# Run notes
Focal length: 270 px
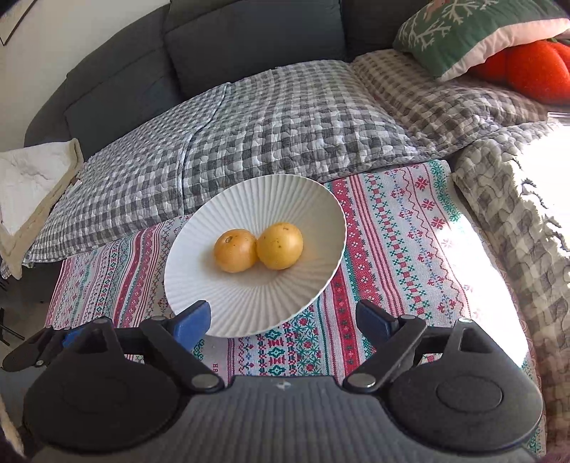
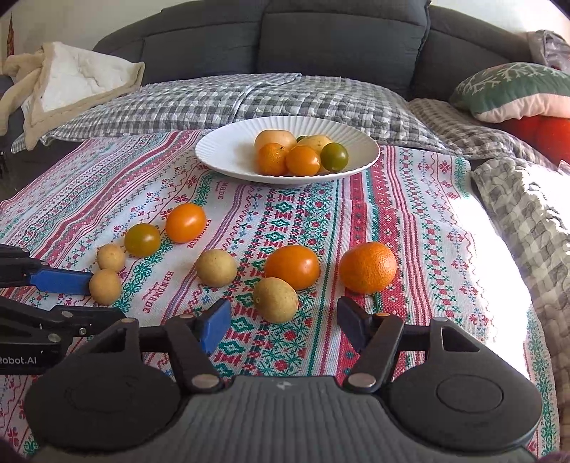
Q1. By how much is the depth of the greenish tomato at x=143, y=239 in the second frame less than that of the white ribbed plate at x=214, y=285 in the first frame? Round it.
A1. 10 cm.

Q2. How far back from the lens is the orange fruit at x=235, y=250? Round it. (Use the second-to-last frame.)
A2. 28 cm.

